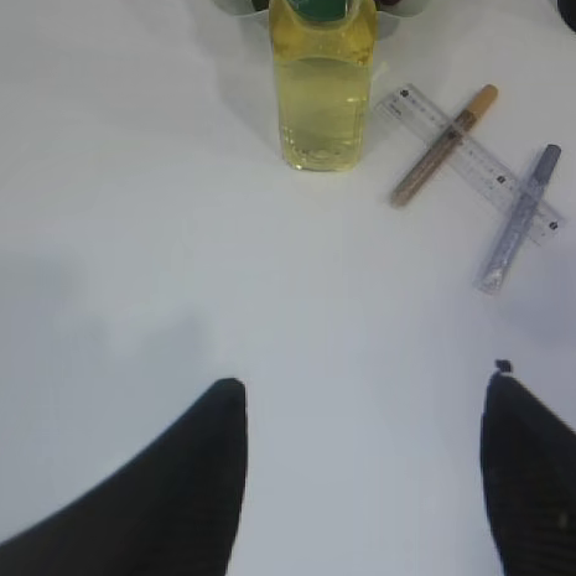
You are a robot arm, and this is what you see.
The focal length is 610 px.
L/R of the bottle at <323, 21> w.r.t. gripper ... Left.
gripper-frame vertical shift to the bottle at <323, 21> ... Up by 2.9 inches.
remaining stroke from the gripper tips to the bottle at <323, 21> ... 9.6 inches.
